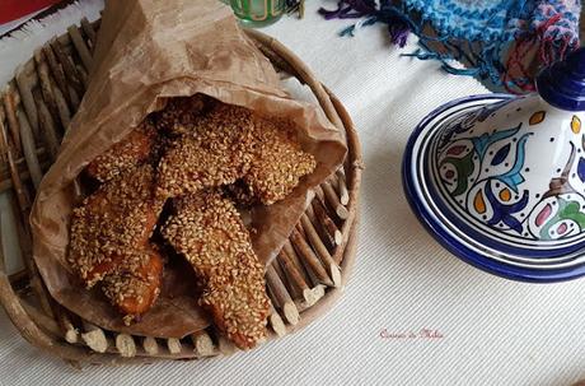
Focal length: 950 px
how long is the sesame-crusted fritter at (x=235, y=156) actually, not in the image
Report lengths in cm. 9.0 cm.
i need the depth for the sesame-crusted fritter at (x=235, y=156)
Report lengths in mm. 571 mm.
